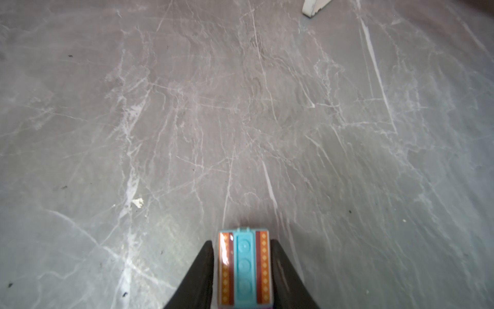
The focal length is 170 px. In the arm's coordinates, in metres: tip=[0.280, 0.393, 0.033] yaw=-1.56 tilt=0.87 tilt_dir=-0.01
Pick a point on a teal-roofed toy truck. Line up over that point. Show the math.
Teal-roofed toy truck: at (243, 267)
Going straight down, the gripper lands at: (239, 248)
Gap right in the picture ≈ 0.002 m
Gap up in the picture ≈ -0.006 m
Picture right, in the arm's axes = (cos(yaw), sin(yaw)) = (cos(-1.56), sin(-1.56)) = (0.011, -1.000)
Picture up, in the arm's axes = (-sin(yaw), cos(yaw)) = (1.000, 0.011)
Move = gap right × picture right + gap up × picture up = 0.002 × (0.011, -1.000) + (-0.006) × (1.000, 0.011) = (-0.006, -0.002) m
Goal = tip + move = (0.280, 0.393) + (-0.006, -0.002) = (0.274, 0.391) m
Length of the move = √((-0.006)² + (-0.002)²) = 0.006 m
Lined up to begin with (within 0.02 m)? 0.006 < 0.02, so yes
